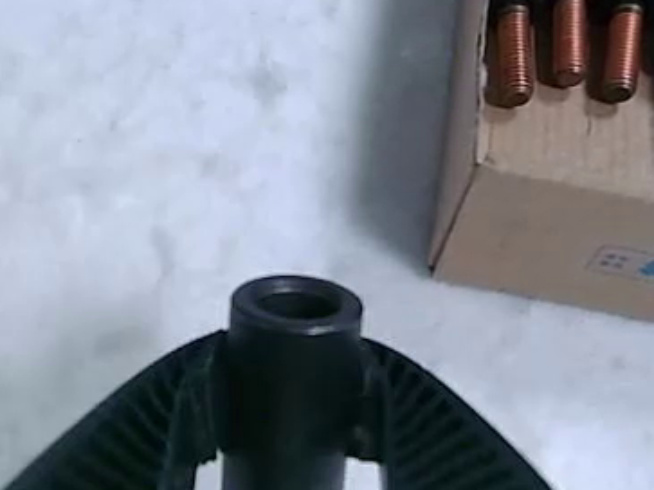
[request] How far off is the black sleeve seen at (287, 399) from whoever took this picture? I need it in mm.
[reply] 119 millimetres
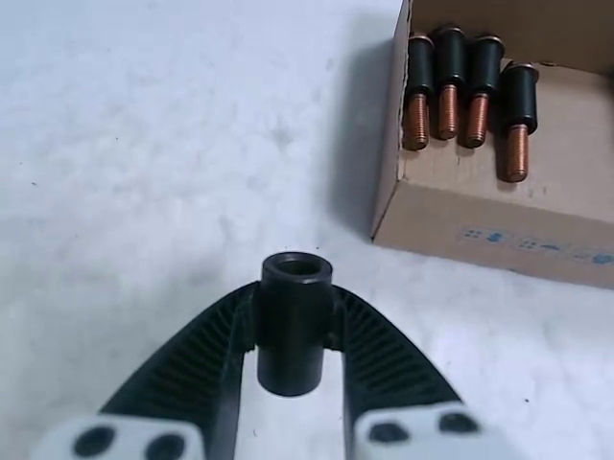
[request] How far off is the black sleeve seen at (291, 331) from whoever took this picture? I need it in mm.
[reply] 119 millimetres
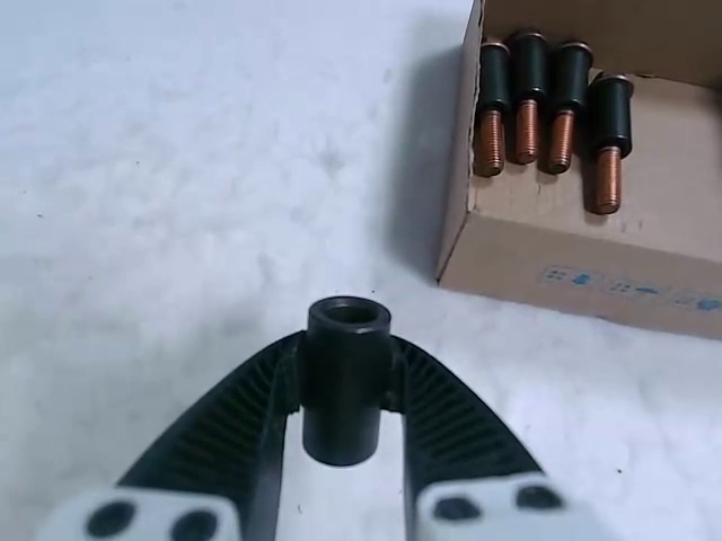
[request] How far off is point (297, 281) from whoever took this picture? I need it in mm.
[reply] 202 millimetres
